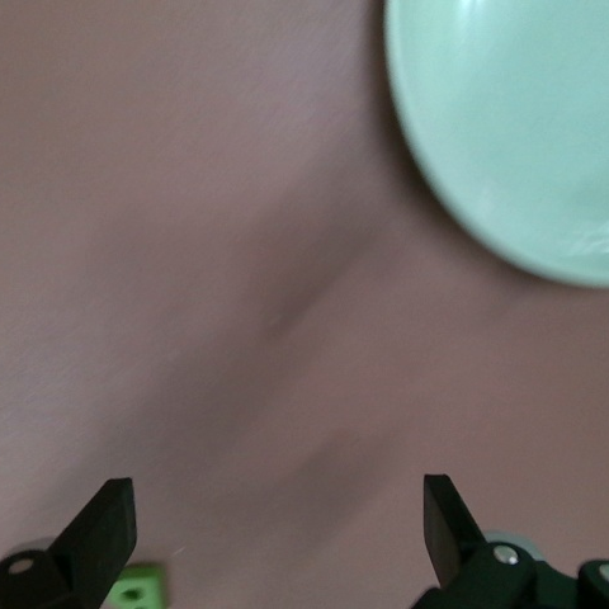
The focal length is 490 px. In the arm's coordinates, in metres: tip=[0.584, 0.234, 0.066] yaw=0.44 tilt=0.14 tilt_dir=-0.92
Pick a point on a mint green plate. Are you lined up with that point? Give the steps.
Mint green plate: at (529, 100)
Spot straight below the gripper: (282, 397)
Gap right in the image ≈ 0.105 m
Gap up in the image ≈ 0.130 m
Image right, in the arm's axes = (cos(yaw), sin(yaw)) = (cos(0.44), sin(0.44)) = (0.905, 0.426)
Image up, in the arm's axes = (-sin(yaw), cos(yaw)) = (-0.426, 0.905)
Move = gap right × image right + gap up × image up = 0.105 × (0.905, 0.426) + 0.130 × (-0.426, 0.905) = (0.040, 0.162) m
New position = tip + move = (0.584, 0.234) + (0.040, 0.162) = (0.624, 0.396) m
Distance to move = √(0.040² + 0.162²) = 0.167 m
Lined up (within 0.02 m)? 0.167 ≥ 0.02, so no
